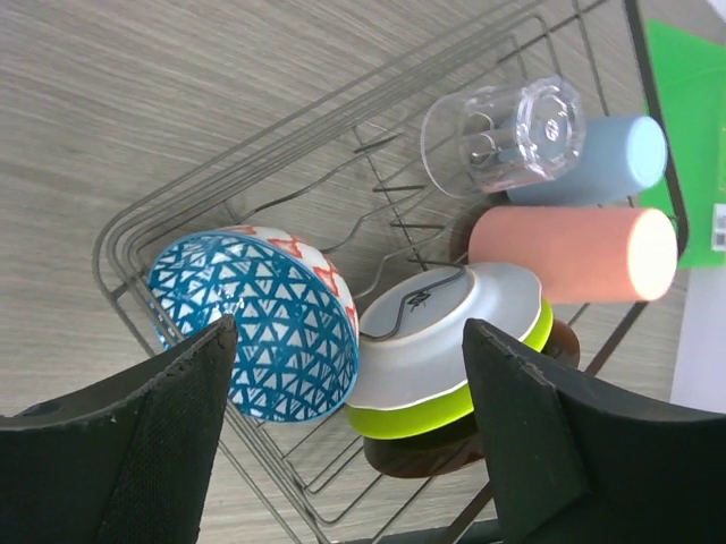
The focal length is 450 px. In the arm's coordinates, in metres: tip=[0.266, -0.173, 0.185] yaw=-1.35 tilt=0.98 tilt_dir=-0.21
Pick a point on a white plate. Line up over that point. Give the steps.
White plate: pixel (414, 367)
Where the gripper would land: (231, 300)
Offset right in the picture ≈ 0.075 m
Offset up in the picture ≈ -0.034 m
Picture right, in the arm's axes = (cos(yaw), sin(yaw)) = (cos(-1.35), sin(-1.35)) = (0.219, -0.976)
Picture up, in the arm's axes = (-sin(yaw), cos(yaw)) = (0.976, 0.219)
Move = offset right · picture right + offset up · picture up = 0.075 · (0.219, -0.976) + (-0.034) · (0.976, 0.219) = (-0.017, -0.081) m
Target = tip + move = (0.266, -0.173) + (-0.017, -0.081) = (0.249, -0.254) m
Distance to move = √((-0.017)² + (-0.081)²) = 0.083 m
Lined up to begin with (within 0.02 m)? 0.083 ≥ 0.02, so no
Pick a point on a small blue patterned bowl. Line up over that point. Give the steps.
Small blue patterned bowl: pixel (296, 363)
Where the gripper would land: (231, 300)
Offset right in the picture ≈ 0.033 m
Offset up in the picture ≈ -0.038 m
Picture right, in the arm's axes = (cos(yaw), sin(yaw)) = (cos(-1.35), sin(-1.35)) = (0.219, -0.976)
Picture up, in the arm's axes = (-sin(yaw), cos(yaw)) = (0.976, 0.219)
Move = offset right · picture right + offset up · picture up = 0.033 · (0.219, -0.976) + (-0.038) · (0.976, 0.219) = (-0.030, -0.041) m
Target = tip + move = (0.266, -0.173) + (-0.030, -0.041) = (0.236, -0.214) m
Distance to move = √((-0.030)² + (-0.041)²) = 0.051 m
Lined up to begin with (within 0.02 m)? 0.051 ≥ 0.02, so no
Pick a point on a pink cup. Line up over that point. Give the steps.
Pink cup: pixel (588, 254)
Where the gripper would land: (231, 300)
Offset right in the picture ≈ 0.205 m
Offset up in the picture ≈ 0.029 m
Picture right, in the arm's axes = (cos(yaw), sin(yaw)) = (cos(-1.35), sin(-1.35)) = (0.219, -0.976)
Picture up, in the arm's axes = (-sin(yaw), cos(yaw)) = (0.976, 0.219)
Move = offset right · picture right + offset up · picture up = 0.205 · (0.219, -0.976) + 0.029 · (0.976, 0.219) = (0.073, -0.194) m
Target = tip + move = (0.266, -0.173) + (0.073, -0.194) = (0.339, -0.367) m
Distance to move = √(0.073² + (-0.194)²) = 0.207 m
Lined up to begin with (within 0.02 m)? 0.207 ≥ 0.02, so no
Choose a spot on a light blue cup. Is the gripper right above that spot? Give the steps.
Light blue cup: pixel (624, 158)
Where the gripper would land: (231, 300)
Offset right in the picture ≈ 0.245 m
Offset up in the picture ≈ 0.097 m
Picture right, in the arm's axes = (cos(yaw), sin(yaw)) = (cos(-1.35), sin(-1.35)) = (0.219, -0.976)
Picture up, in the arm's axes = (-sin(yaw), cos(yaw)) = (0.976, 0.219)
Move = offset right · picture right + offset up · picture up = 0.245 · (0.219, -0.976) + 0.097 · (0.976, 0.219) = (0.148, -0.218) m
Target = tip + move = (0.266, -0.173) + (0.148, -0.218) = (0.414, -0.391) m
Distance to move = √(0.148² + (-0.218)²) = 0.263 m
Lined up (within 0.02 m)? 0.263 ≥ 0.02, so no
